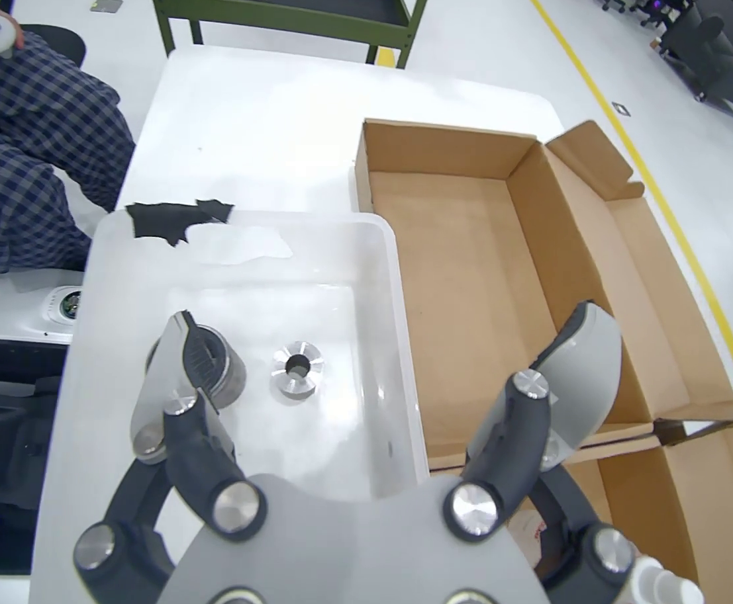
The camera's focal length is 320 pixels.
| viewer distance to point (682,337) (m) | 0.378 |
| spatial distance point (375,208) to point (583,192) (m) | 0.269 |
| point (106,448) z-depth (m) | 0.226 |
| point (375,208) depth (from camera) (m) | 0.351 |
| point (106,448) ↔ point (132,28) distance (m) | 1.743 |
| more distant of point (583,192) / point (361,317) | point (583,192) |
